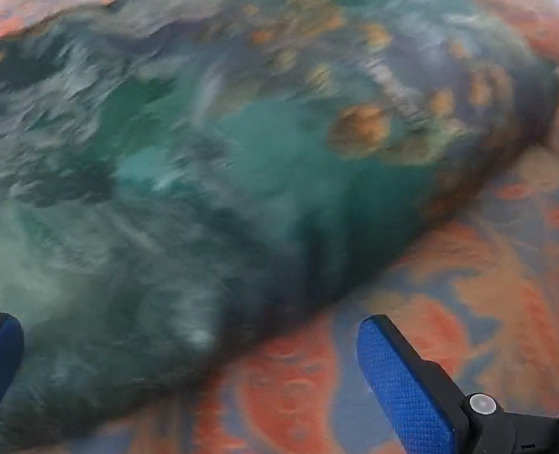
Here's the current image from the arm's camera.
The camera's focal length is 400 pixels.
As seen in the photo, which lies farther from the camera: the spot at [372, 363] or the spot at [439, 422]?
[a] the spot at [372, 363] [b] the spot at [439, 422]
[a] the spot at [372, 363]
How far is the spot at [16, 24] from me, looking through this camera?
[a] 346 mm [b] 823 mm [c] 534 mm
[a] 346 mm
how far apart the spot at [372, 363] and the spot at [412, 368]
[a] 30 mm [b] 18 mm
[b] 18 mm
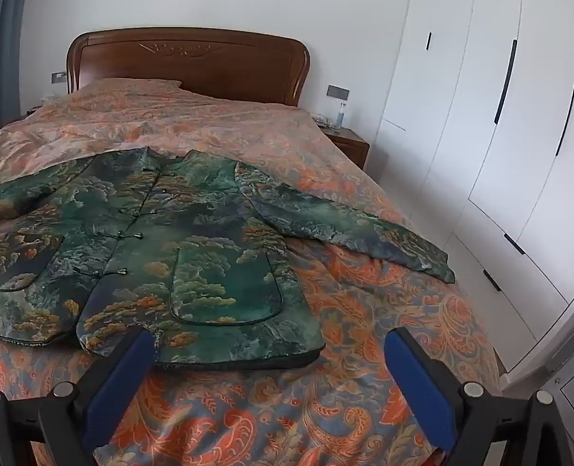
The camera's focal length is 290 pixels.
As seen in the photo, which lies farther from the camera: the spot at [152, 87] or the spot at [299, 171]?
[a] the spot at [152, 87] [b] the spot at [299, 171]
[a] the spot at [152, 87]
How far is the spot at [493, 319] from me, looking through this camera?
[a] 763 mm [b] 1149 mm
[b] 1149 mm
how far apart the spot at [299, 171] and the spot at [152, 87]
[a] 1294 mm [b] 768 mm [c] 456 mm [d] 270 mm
[a] 1294 mm
